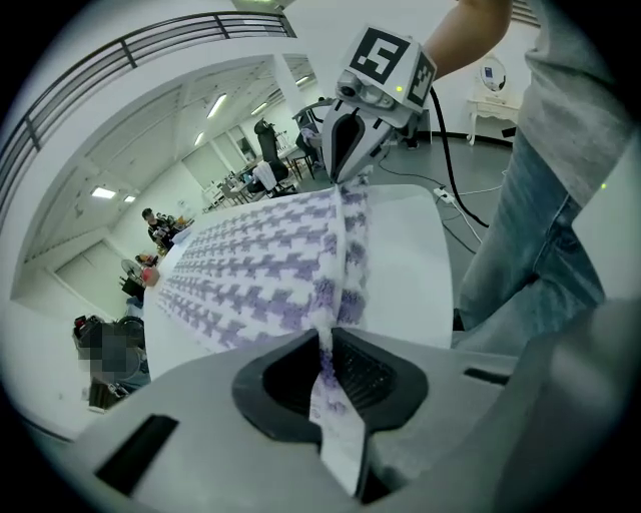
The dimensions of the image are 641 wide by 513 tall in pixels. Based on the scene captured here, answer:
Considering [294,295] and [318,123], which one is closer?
[294,295]

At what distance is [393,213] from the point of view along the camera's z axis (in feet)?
0.66

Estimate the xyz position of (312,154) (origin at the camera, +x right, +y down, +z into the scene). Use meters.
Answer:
(-0.137, -1.499, 2.041)

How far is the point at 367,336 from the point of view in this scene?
0.09 metres

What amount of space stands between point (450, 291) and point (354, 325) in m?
0.10

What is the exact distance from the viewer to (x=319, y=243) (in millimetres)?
209

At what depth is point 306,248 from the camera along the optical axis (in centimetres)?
21.2

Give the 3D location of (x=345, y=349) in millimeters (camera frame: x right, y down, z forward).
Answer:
(15, 60, 86)

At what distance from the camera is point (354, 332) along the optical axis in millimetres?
97

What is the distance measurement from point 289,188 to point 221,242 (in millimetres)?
2145

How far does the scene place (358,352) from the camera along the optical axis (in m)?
0.07

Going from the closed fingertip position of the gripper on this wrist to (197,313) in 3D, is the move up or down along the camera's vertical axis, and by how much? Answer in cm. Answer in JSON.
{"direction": "down", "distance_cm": 5.4}

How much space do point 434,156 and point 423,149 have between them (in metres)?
0.38

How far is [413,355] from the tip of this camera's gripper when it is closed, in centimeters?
6.3

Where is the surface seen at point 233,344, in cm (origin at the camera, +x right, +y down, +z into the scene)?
(-11.0, 11.3, 15.7)

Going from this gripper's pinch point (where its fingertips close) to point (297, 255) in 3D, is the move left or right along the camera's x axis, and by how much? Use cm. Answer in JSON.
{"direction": "left", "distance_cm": 4.2}

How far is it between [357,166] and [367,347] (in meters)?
0.20

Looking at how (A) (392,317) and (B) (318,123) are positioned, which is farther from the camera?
(B) (318,123)

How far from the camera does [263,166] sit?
157.4cm

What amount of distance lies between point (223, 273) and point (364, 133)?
32.1cm

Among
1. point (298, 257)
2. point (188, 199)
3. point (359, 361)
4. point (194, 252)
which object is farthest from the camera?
point (188, 199)

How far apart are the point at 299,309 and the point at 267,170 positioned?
1.90m

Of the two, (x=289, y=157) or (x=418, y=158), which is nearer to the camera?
(x=418, y=158)

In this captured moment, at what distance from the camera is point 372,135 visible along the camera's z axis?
0.15 m

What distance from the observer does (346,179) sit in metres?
0.20

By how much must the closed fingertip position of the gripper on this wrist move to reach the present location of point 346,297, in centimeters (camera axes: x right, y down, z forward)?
(1.6, -1.1, 3.6)

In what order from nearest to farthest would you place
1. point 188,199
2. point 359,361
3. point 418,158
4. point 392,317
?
1. point 359,361
2. point 392,317
3. point 418,158
4. point 188,199
